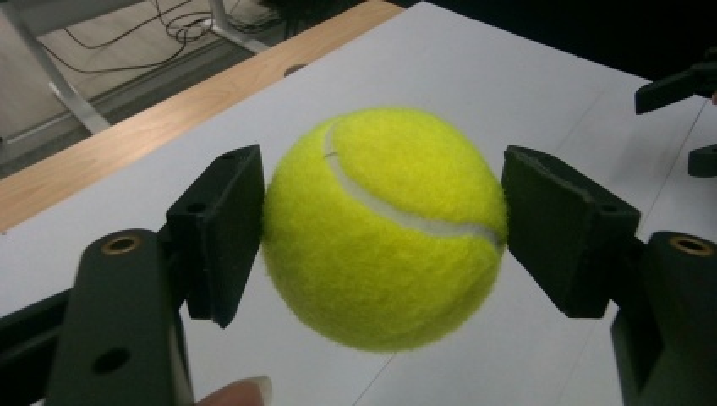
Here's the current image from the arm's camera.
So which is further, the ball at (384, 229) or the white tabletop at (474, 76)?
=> the white tabletop
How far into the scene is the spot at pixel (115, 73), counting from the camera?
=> 170.7 centimeters
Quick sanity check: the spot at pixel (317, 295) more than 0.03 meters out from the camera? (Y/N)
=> Y
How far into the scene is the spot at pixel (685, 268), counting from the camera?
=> 6.3 centimeters
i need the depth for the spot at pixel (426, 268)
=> 6.8 centimeters
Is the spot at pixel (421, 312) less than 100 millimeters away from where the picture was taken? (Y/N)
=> Y
